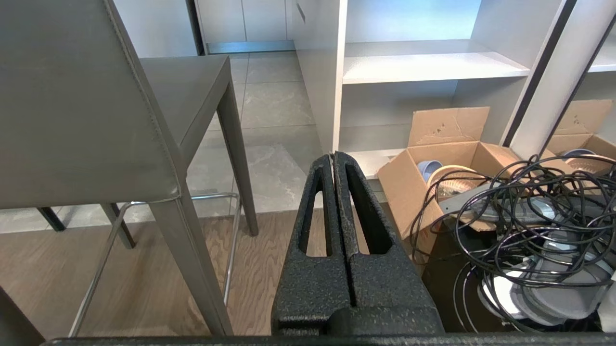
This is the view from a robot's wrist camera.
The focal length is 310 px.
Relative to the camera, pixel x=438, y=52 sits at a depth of 0.984 m.
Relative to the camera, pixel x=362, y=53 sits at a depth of 0.979 m.
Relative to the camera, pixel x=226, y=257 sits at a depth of 0.918 m.
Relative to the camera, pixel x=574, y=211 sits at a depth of 0.603 m.
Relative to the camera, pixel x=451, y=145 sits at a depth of 0.981 m.
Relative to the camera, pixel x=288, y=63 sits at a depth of 2.203 m.
